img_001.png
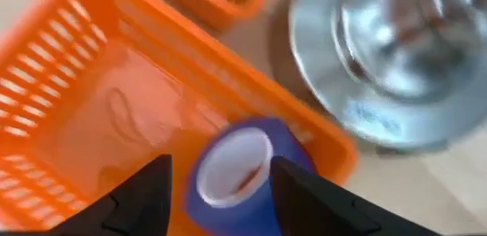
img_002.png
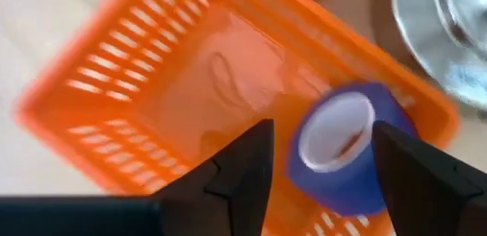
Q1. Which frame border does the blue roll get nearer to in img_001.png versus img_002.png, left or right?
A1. left

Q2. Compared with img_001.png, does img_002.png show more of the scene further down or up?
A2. down

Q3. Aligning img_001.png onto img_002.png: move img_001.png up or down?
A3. up

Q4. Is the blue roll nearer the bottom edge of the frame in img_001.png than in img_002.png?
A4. yes

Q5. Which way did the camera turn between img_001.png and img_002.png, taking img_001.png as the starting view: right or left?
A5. left

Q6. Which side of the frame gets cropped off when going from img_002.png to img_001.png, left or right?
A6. left

